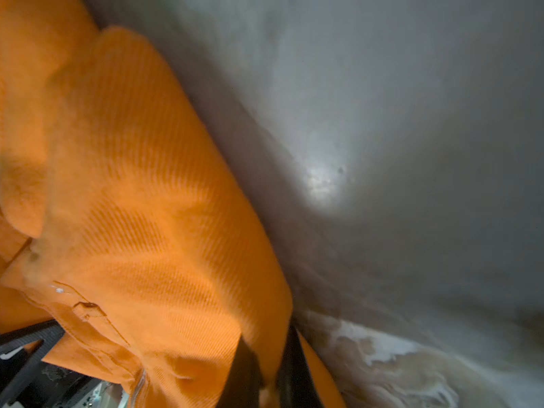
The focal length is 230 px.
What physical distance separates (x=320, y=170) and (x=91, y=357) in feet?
0.96

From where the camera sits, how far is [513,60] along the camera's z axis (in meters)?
0.03

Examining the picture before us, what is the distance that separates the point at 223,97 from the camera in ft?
0.19

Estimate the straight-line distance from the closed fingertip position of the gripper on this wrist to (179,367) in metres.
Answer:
0.08

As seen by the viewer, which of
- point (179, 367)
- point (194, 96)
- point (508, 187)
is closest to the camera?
point (508, 187)

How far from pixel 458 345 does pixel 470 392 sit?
23mm

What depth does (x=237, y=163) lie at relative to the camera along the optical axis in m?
0.07

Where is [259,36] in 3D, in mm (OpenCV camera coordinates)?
(-3, -32, 47)

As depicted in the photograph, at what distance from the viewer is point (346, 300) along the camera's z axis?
0.08 metres

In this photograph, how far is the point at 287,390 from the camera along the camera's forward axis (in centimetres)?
6.4

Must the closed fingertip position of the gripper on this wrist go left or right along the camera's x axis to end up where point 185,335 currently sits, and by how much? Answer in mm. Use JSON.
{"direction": "left", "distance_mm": 43}

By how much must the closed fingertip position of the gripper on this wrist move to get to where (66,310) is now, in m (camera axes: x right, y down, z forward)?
(-0.183, 0.038, 0.107)

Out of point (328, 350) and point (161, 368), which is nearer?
point (328, 350)

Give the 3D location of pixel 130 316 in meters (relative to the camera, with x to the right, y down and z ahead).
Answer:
(-0.080, 0.059, 0.128)

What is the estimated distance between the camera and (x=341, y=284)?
78mm

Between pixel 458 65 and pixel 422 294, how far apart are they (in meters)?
0.05

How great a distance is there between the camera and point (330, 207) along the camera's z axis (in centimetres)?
6.3

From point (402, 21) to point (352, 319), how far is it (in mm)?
83

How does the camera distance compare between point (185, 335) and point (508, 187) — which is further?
point (185, 335)

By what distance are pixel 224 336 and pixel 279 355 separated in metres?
0.04

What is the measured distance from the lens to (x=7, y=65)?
0.212 feet

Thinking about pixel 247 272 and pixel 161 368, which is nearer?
pixel 247 272

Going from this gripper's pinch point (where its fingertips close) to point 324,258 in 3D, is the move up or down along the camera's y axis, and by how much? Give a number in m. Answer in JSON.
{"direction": "up", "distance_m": 0.034}

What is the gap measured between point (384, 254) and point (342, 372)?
0.08 metres

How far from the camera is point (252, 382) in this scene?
0.07 meters

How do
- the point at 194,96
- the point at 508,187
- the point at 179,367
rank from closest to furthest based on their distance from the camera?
the point at 508,187 → the point at 194,96 → the point at 179,367

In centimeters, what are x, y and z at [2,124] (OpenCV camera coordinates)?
(-10.2, -2.8, 8.5)
